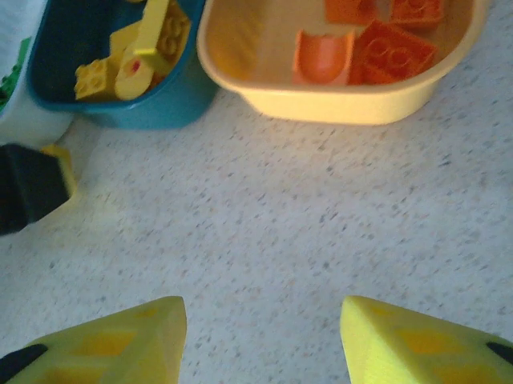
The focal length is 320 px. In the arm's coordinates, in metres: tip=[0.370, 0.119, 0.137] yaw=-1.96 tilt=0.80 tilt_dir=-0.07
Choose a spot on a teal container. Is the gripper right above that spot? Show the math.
Teal container: at (77, 27)
Spot straight below the gripper: (322, 298)
Gap right in the image: about -0.206 m
Gap up in the image: about 0.247 m
Image right, in the arm's axes = (cos(yaw), sin(yaw)) = (cos(-1.96), sin(-1.96)) = (-0.379, -0.925)
Image up, in the arm's axes = (-sin(yaw), cos(yaw)) = (0.925, -0.379)
Move = gap right * image right + gap up * image up = -0.206 * (-0.379, -0.925) + 0.247 * (0.925, -0.379) = (0.307, 0.097) m
Target = tip + move = (0.370, 0.119) + (0.307, 0.097) = (0.677, 0.216) m
Distance to move = sqrt(0.307^2 + 0.097^2) = 0.322 m
Lined up (within 0.02 m)? 0.322 >= 0.02, so no
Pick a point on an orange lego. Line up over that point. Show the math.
Orange lego: at (410, 14)
Spot straight below the gripper: (322, 298)
Gap right in the image: about 0.076 m
Gap up in the image: about 0.180 m
Image right, in the arm's axes = (cos(yaw), sin(yaw)) = (cos(-1.96), sin(-1.96)) = (-0.379, -0.925)
Image up, in the arm's axes = (-sin(yaw), cos(yaw)) = (0.925, -0.379)
Move = gap right * image right + gap up * image up = 0.076 * (-0.379, -0.925) + 0.180 * (0.925, -0.379) = (0.138, -0.139) m
Target = tip + move = (0.370, 0.119) + (0.138, -0.139) = (0.508, -0.020) m
Distance to move = sqrt(0.138^2 + (-0.139)^2) = 0.196 m
Lined up before the move (within 0.02 m)? 0.196 >= 0.02, so no
